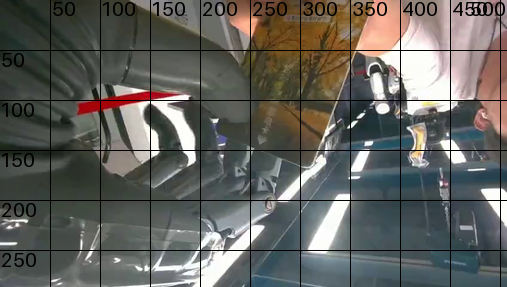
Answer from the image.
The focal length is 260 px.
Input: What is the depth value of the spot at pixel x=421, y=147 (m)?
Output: 1.27
